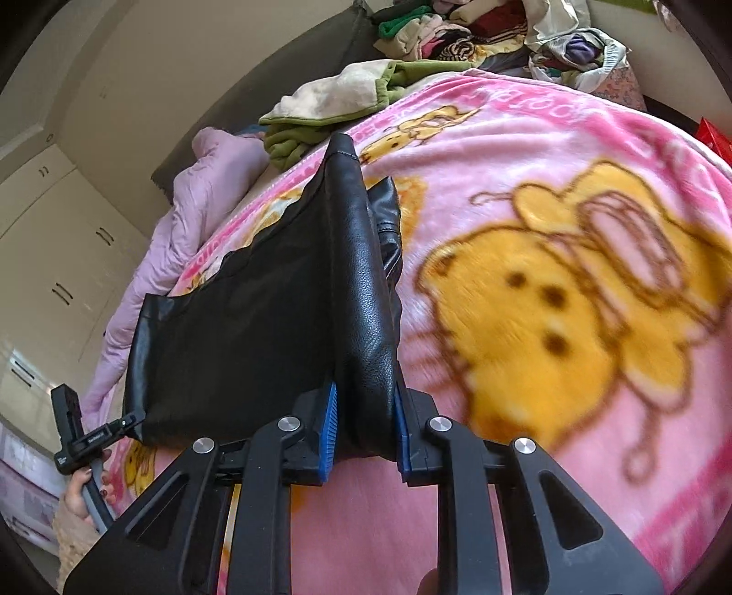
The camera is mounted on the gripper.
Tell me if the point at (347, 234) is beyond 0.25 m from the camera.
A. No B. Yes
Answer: A
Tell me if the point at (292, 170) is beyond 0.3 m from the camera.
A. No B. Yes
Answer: B
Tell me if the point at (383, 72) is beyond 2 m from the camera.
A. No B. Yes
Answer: A
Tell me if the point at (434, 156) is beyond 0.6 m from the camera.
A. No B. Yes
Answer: A
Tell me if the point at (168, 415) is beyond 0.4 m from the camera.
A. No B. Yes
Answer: A
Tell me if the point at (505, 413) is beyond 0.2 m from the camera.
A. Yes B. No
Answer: B
